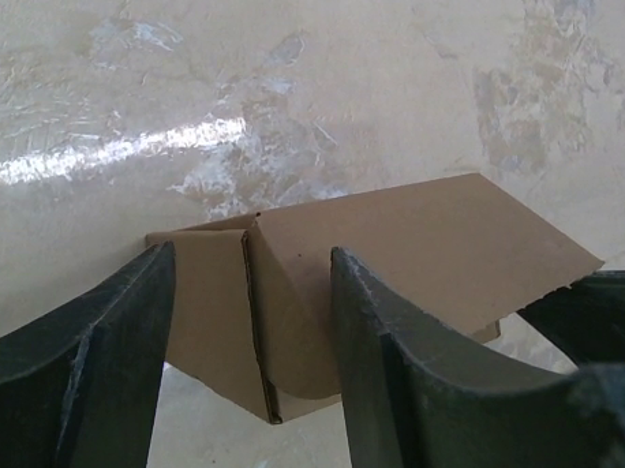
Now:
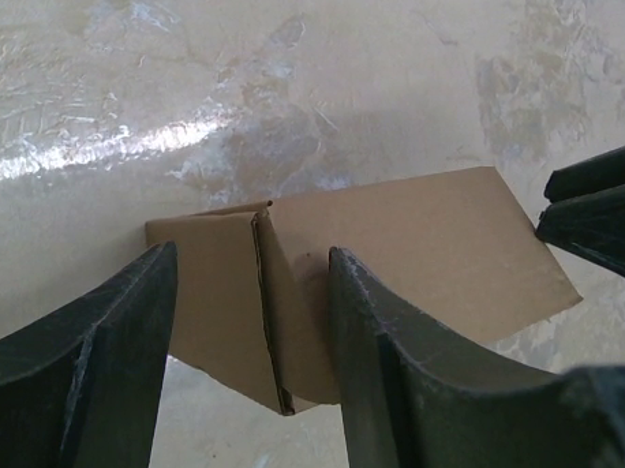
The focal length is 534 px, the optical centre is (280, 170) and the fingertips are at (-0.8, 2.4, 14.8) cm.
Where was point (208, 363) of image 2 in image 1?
[203, 372]
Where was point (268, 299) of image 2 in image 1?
[258, 313]
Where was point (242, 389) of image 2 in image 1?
[234, 398]
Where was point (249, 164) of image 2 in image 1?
[248, 178]
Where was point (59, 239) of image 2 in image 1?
[65, 252]
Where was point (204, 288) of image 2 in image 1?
[201, 301]
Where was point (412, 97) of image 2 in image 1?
[410, 110]
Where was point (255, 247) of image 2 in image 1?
[245, 264]
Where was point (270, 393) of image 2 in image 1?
[260, 403]
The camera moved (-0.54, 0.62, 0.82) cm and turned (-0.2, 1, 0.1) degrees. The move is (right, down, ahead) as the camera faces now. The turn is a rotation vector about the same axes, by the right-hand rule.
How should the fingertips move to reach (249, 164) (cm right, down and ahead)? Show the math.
In image 1: (248, 178)
Lens distortion: small
With the camera's turn undone = (248, 178) rotated by (0.2, -1, -0.1) degrees = (239, 176)
Disparity in y = 176 - 164 = 12 px
Pixels from centre = 176 - 170 = 6 px
Depth = (focal length × move down - pixels from centre × move ahead) / disparity = (534 × 0.62 - 6 × 0.82) / 12 = (331.08 - 4.92) / 12 = 326.16 / 12 = 27.2 cm
Right of the camera = (x - centre x) × depth / focal length = (249 - 280) × 27.2 / 534 = -1.6 cm
Down from the camera = (y - centre y) × depth / focal length = (164 - 170) × 27.2 / 534 = -0.3 cm
From the fingertips = (right, down, depth) - fingertips = (-1.6, -0.3, 27.2) - (-0.8, 2.4, 14.8) = (-0.8, -2.7, 12.4) cm
Between the fingers? no
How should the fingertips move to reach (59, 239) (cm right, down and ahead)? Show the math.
In image 1: (65, 252)
Lens distortion: small
With the camera's turn undone = (65, 252) rotated by (0.2, -1, -0.1) degrees = (54, 251)
Disparity in y = 251 - 239 = 12 px
Pixels from centre = 251 - 170 = 81 px
Depth = (focal length × move down - pixels from centre × move ahead) / disparity = (534 × 0.62 - 81 × 0.82) / 12 = (331.08 - 66.42) / 12 = 264.66 / 12 = 22.1 cm
Right of the camera = (x - centre x) × depth / focal length = (59 - 280) × 22.1 / 534 = -9.1 cm
Down from the camera = (y - centre y) × depth / focal length = (239 - 170) × 22.1 / 534 = 2.9 cm
From the fingertips = (right, down, depth) - fingertips = (-9.1, 2.9, 22.1) - (-0.8, 2.4, 14.8) = (-8.3, 0.5, 7.3) cm
Between the fingers? no
